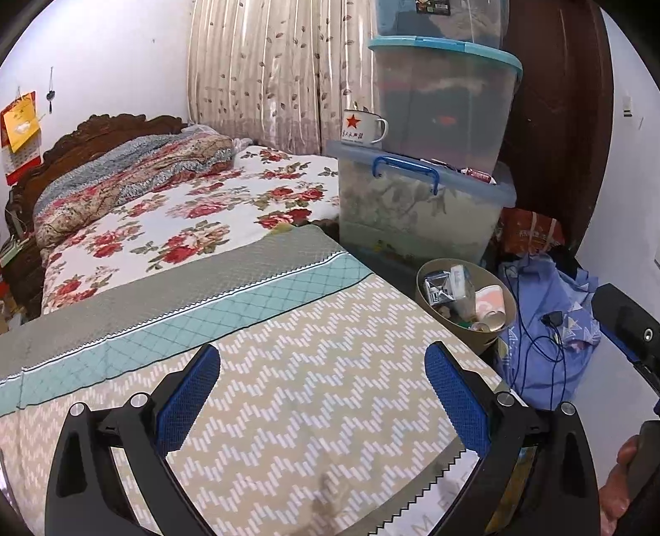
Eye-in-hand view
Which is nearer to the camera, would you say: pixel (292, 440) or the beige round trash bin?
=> pixel (292, 440)
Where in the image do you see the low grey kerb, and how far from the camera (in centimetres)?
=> low grey kerb not visible
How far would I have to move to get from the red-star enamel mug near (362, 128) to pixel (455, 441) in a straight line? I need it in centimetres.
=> 62 centimetres
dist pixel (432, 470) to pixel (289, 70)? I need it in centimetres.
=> 173 centimetres
